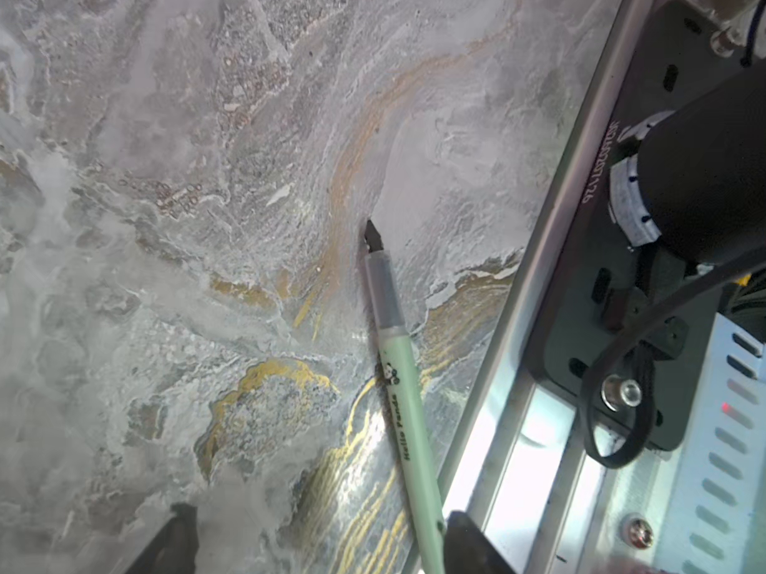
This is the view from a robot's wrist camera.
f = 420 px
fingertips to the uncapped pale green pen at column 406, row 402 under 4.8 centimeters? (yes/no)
no
